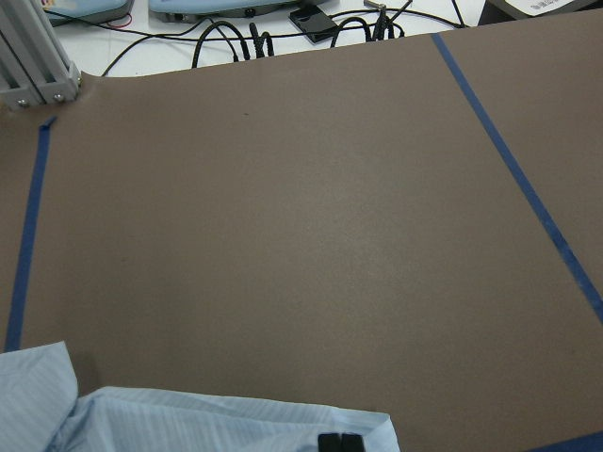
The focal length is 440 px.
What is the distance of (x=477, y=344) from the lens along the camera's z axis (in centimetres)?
28.9

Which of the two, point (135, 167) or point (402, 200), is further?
point (135, 167)

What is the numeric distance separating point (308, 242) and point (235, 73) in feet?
0.705

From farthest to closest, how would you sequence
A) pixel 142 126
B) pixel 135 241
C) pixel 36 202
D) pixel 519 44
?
pixel 519 44
pixel 142 126
pixel 36 202
pixel 135 241

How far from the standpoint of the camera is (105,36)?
2.174 ft

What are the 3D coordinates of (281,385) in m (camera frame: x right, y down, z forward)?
(-0.014, 0.102, 0.276)

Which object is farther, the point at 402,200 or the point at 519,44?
the point at 519,44

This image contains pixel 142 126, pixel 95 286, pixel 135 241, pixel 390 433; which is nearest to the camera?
pixel 390 433

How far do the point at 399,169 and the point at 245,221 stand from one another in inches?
5.48

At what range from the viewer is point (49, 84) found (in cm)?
39.9

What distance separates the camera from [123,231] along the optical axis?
342 mm

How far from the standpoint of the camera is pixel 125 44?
0.650 metres

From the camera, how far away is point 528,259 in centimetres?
32.3

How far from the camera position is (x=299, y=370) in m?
0.281

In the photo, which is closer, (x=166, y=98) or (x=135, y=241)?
(x=135, y=241)

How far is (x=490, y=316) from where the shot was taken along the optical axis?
299 millimetres

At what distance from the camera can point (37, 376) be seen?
0.920 feet

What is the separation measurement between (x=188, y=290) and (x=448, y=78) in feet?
1.059

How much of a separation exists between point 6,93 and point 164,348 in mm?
289

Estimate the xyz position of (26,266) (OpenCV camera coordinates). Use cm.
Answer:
(-20.7, 3.1, 32.7)

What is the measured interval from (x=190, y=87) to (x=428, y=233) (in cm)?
27.3

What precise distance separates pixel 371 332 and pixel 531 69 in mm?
331

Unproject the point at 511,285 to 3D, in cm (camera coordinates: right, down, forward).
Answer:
(14.9, 4.4, 31.2)
